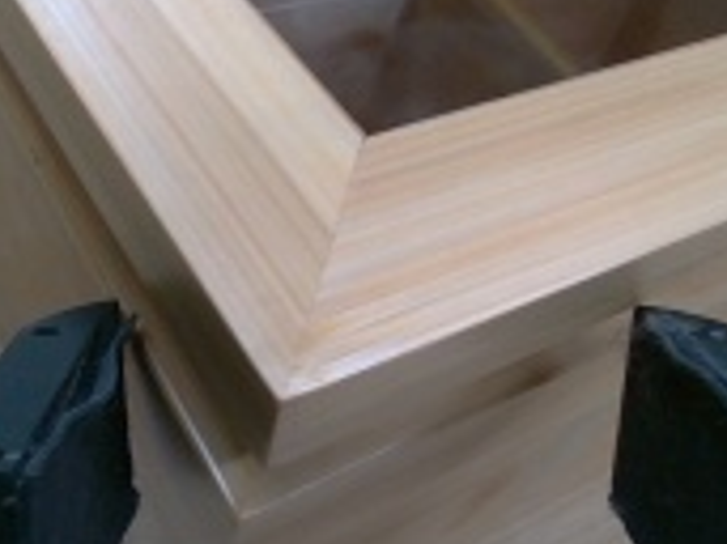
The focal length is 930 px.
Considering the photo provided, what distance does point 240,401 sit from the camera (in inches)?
3.09

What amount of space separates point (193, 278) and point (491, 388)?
3.5 cm

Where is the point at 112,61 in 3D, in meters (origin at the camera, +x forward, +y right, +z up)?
(0.093, -0.025, 0.021)

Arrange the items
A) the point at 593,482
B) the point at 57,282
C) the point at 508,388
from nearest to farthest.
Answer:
the point at 508,388, the point at 57,282, the point at 593,482

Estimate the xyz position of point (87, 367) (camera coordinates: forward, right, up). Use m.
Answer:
(0.084, -0.026, -0.009)

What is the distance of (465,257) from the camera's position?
86mm

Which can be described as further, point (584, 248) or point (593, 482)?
point (593, 482)

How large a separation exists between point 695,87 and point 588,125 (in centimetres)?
1.7

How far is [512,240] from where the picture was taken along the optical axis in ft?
0.292

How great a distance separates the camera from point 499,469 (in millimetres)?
132

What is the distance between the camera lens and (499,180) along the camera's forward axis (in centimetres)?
9.4

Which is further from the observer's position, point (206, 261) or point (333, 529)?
point (333, 529)

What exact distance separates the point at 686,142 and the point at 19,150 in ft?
0.260

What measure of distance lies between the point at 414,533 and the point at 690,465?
56 mm

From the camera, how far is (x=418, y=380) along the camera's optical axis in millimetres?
84

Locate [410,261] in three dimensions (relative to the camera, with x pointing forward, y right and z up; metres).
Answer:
(0.084, 0.004, 0.001)

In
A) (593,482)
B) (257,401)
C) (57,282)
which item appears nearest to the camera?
(257,401)

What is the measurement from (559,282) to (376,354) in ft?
0.067

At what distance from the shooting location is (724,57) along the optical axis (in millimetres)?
116

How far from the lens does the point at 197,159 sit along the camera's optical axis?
0.286 ft

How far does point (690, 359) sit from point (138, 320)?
0.174 ft

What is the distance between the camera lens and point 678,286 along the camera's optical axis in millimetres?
104

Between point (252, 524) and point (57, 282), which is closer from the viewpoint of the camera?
point (252, 524)
